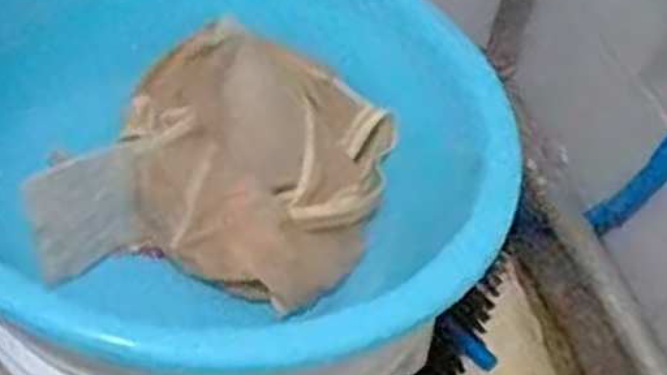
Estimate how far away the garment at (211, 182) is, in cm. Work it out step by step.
Edges: (24, 185), (381, 185)
Real size ≈ 21.2 cm
Apparent size = 381 − 24 = 357 px
Focal length ≈ 1040 px
Depth = focal length × real size / apparent size = 1040 × 21.2 / 357 = 61.8 cm
